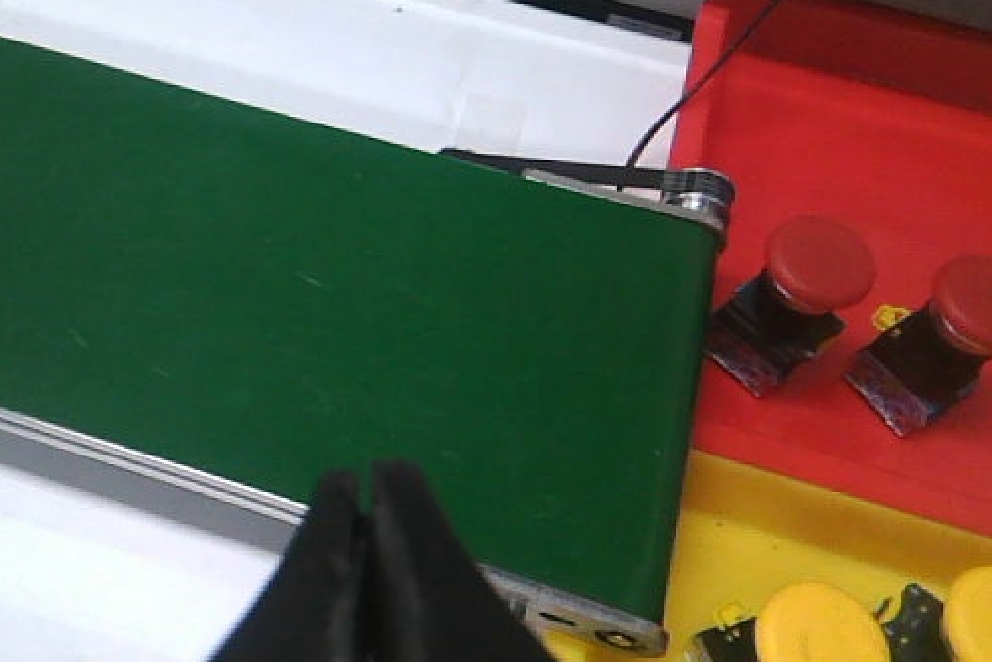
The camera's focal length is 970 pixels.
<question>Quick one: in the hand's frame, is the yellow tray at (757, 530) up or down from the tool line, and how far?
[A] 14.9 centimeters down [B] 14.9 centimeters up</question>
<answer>[A]</answer>
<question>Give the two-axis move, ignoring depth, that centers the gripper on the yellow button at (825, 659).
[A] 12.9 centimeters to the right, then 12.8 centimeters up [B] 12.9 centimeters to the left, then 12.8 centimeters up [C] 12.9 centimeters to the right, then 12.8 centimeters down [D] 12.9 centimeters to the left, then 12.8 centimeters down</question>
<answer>[C]</answer>
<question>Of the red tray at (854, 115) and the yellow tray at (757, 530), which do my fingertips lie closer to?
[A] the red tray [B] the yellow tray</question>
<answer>[B]</answer>
